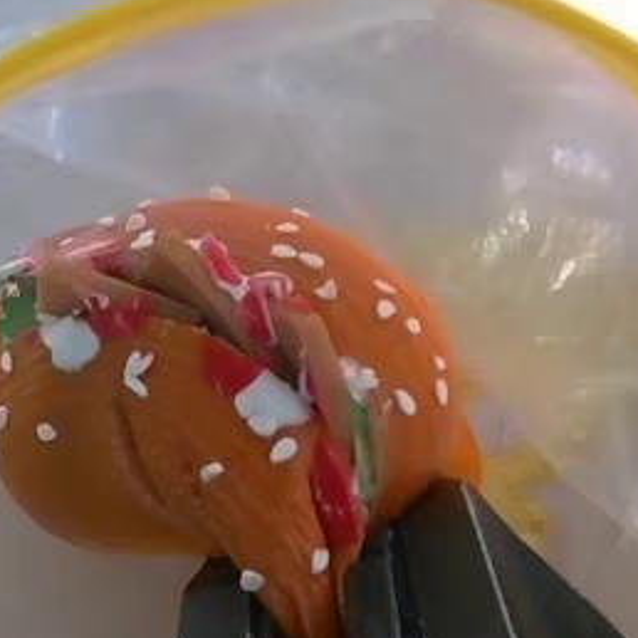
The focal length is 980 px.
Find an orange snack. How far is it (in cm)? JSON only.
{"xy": [206, 379], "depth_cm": 8.3}
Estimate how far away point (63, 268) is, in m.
0.10
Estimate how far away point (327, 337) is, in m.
0.08
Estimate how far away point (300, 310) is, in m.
0.09
